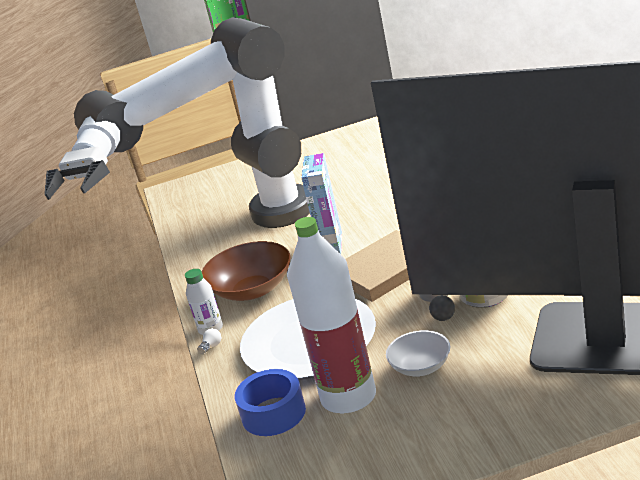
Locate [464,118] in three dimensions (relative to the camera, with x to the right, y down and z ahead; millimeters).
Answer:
(202, -170, 1410)

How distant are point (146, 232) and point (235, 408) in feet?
8.40

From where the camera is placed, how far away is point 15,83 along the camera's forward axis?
13.896 ft

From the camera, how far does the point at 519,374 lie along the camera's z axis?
1.51 meters

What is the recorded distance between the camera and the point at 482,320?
1648 millimetres

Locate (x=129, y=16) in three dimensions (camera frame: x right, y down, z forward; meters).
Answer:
(-0.916, -1.075, 4.842)

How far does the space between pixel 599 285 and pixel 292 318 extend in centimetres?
54.7

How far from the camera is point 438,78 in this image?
1.39 metres

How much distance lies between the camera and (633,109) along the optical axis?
1327 millimetres

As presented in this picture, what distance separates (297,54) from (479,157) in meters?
2.48

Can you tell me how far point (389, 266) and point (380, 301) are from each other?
0.08 meters

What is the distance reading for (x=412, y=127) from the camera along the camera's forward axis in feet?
4.73

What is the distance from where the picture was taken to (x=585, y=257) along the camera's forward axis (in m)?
1.44

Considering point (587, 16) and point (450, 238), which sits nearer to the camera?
point (450, 238)

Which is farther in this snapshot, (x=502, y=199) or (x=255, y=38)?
(x=255, y=38)

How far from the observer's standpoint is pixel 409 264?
5.166 feet

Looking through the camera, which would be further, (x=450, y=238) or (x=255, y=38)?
(x=255, y=38)

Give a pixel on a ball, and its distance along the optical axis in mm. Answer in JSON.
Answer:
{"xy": [442, 308], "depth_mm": 1643}

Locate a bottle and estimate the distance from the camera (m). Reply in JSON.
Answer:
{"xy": [202, 302], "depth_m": 1.746}
